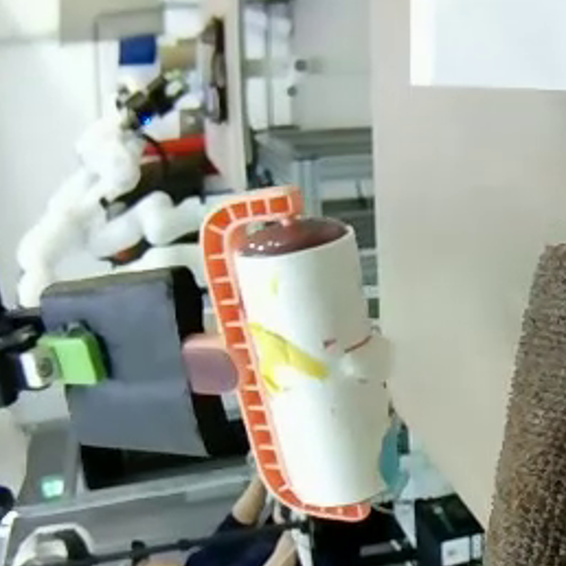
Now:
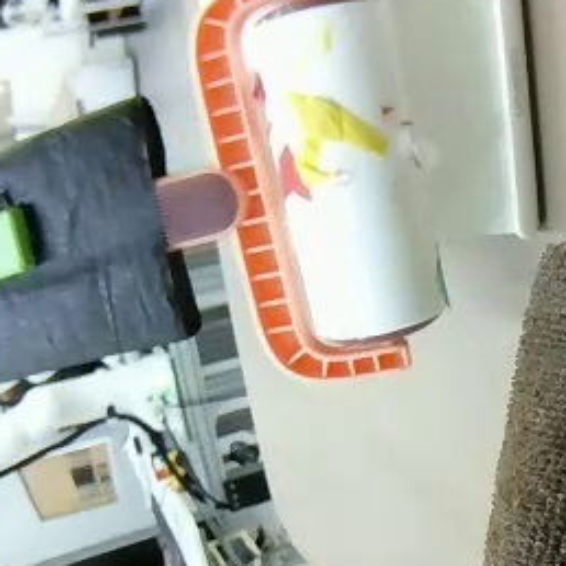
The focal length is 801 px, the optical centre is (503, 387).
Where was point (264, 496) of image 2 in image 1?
hidden
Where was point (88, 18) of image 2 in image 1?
out of view
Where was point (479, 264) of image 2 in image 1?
out of view
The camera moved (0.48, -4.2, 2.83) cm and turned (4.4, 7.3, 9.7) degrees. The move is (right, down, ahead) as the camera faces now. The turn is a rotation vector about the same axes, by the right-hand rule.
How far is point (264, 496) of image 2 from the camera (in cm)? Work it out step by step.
Match in image 1: hidden, so can't triangulate
Estimated depth: about 208.0 cm
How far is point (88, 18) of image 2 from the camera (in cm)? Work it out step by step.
Match in image 1: out of view, so can't triangulate
Estimated depth: about 443.1 cm
